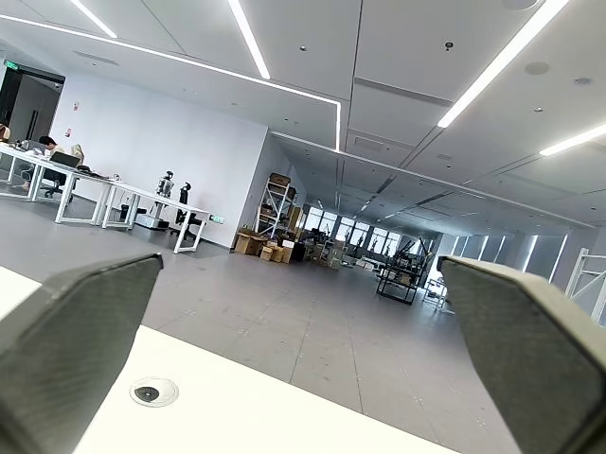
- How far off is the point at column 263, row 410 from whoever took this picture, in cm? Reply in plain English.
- Roughly 38.8 cm from the viewpoint.
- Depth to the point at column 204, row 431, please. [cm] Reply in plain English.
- It's roughly 32.9 cm from the lens.
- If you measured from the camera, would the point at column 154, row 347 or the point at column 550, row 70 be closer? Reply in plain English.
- The point at column 154, row 347 is closer to the camera.
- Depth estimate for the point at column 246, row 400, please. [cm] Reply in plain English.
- The depth is 39.9 cm.
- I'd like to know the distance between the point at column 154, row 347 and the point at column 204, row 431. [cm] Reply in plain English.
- They're about 17.6 cm apart.
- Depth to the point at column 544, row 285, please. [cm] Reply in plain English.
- Looks like 5.9 cm.
